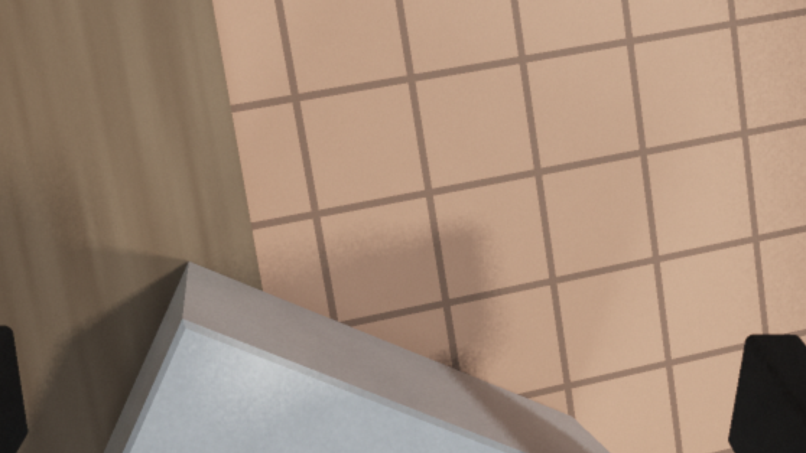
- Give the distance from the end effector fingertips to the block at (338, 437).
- 1.0 cm, roughly.
